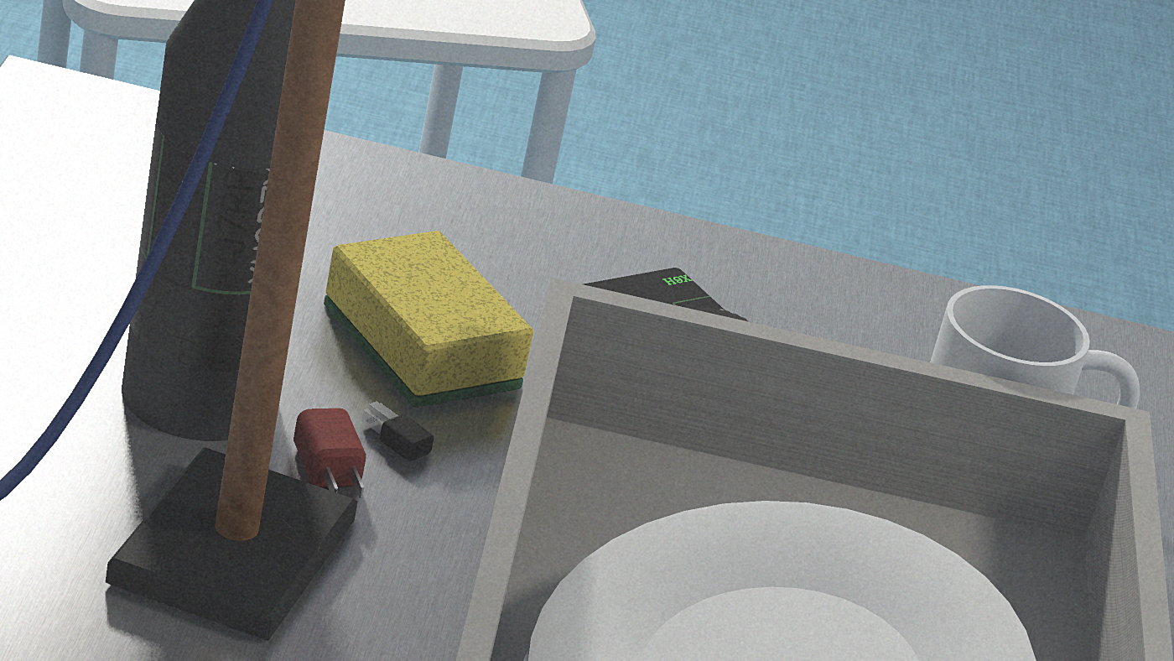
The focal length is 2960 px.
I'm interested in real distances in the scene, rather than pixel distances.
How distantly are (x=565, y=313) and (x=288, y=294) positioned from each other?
0.204 metres

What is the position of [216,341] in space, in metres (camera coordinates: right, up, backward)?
(-0.172, -0.005, -1.377)

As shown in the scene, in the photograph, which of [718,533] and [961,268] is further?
[961,268]

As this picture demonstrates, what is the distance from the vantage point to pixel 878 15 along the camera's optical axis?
3726 millimetres

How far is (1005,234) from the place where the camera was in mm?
3295

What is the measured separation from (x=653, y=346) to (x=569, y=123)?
188.9 cm

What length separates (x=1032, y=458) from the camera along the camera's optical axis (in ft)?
4.774

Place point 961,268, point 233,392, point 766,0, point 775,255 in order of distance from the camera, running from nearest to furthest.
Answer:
point 233,392, point 775,255, point 961,268, point 766,0

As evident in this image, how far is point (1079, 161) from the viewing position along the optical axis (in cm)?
348.5

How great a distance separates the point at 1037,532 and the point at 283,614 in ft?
1.305

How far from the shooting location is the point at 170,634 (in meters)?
1.280

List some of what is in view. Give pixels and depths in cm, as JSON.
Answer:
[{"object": "sponge", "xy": [428, 318], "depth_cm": 146.9}]

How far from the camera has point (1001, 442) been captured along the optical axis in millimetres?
1453

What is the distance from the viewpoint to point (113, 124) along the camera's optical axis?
64.84 inches

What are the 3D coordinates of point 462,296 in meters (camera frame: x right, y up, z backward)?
(-0.063, 0.017, -1.492)

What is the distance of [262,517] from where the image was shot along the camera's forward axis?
1339 mm

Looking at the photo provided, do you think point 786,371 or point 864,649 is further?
point 786,371

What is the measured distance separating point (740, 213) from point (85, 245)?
5.710 feet
